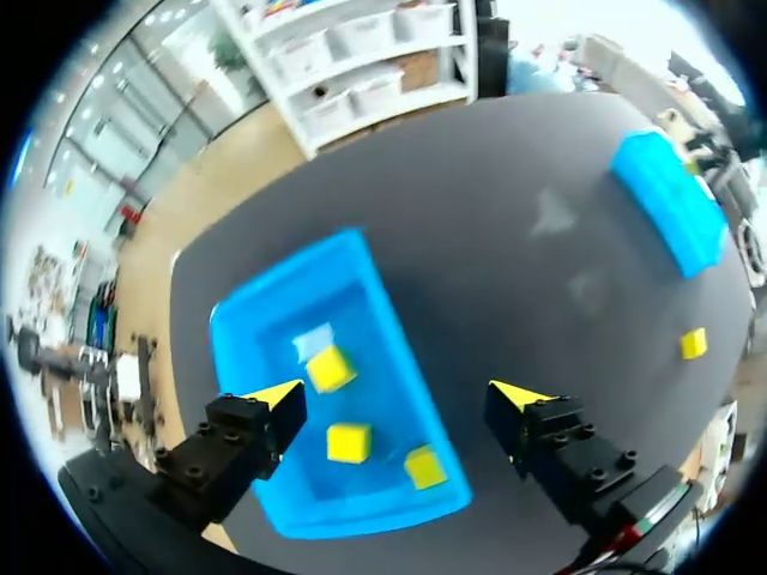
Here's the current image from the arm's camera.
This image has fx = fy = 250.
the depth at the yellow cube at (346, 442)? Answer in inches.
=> 7.2
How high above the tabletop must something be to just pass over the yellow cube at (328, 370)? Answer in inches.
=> 1.3
